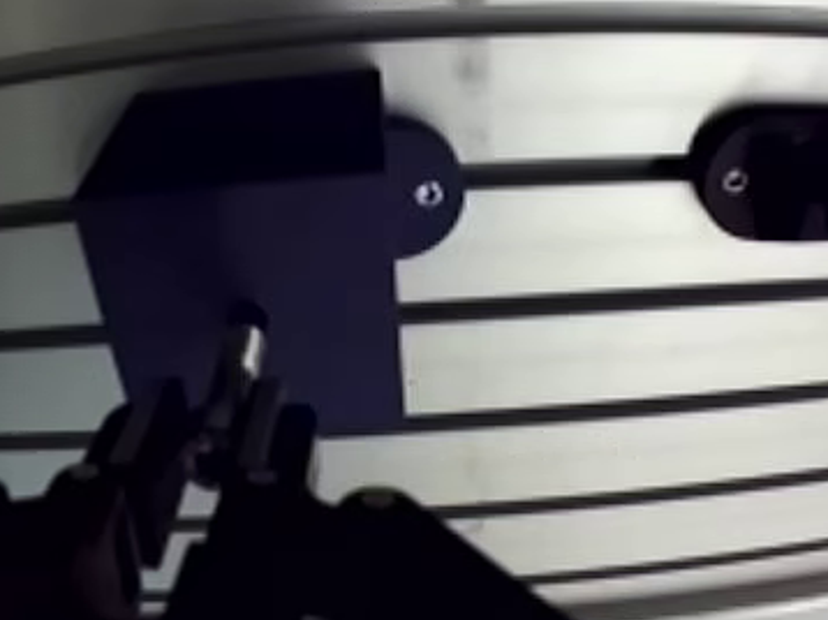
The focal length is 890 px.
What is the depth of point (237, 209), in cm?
20.0
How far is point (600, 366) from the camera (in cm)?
31.5
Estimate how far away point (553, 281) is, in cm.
29.3
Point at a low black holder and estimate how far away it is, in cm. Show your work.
Pixel: (262, 193)
Endpoints: (78, 194), (394, 261)
Size in the image = √((394 − 78)² + (261 − 194)²) = 323 px
True size ≈ 7.7 cm
Depth = focal length × true size ÷ size in the image = 890 × 7.7 ÷ 323 = 21.2 cm
